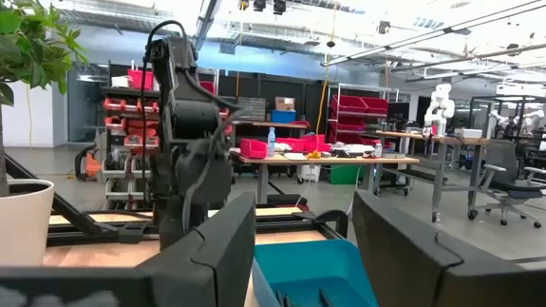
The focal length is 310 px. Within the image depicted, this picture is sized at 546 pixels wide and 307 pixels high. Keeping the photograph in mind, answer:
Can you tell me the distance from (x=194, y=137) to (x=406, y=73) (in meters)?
6.00

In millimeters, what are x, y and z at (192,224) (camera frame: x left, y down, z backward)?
(94, 83, -358)

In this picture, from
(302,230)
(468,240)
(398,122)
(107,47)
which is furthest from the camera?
(107,47)

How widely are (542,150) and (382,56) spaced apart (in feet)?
9.31

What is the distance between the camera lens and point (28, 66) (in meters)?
0.46

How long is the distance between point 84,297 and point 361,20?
561.5 cm

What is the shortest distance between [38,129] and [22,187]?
5.34m

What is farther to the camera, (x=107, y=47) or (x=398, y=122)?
(x=107, y=47)

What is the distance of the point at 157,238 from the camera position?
0.65 m

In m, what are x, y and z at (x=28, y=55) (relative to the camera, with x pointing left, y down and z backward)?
(0.368, -0.147, -0.455)

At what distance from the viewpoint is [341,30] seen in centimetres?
522.5

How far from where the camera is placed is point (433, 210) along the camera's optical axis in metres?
3.50

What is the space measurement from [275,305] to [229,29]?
17.787 ft

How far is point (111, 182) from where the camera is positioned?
88.96 inches

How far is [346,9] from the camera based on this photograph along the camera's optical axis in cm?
454.9

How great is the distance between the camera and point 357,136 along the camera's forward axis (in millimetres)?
4318

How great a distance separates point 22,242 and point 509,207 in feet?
15.11

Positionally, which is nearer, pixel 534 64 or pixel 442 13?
pixel 442 13

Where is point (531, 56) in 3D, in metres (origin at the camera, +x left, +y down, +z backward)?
(-4.637, -1.740, -5.421)

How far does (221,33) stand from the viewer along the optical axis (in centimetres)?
525.4

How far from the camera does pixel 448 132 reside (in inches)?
141.34

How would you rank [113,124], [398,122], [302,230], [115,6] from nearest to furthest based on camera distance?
[302,230] → [113,124] → [398,122] → [115,6]

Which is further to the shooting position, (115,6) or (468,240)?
(115,6)
